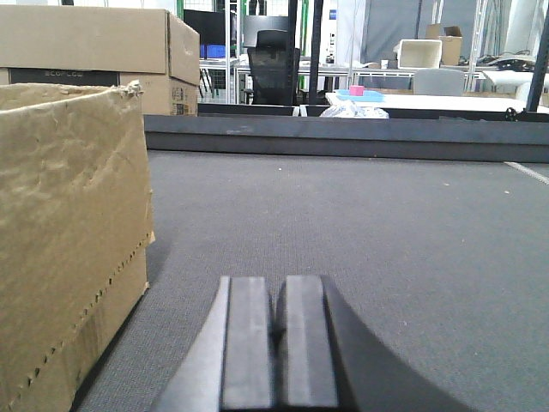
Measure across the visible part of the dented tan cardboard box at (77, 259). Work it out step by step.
True size ≈ 24.7 cm
Edges: (77, 87), (77, 390)
Size in pixels = 390 - 87 = 303 px
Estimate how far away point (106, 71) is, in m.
0.93
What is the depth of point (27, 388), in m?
0.22
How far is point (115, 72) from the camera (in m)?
0.93
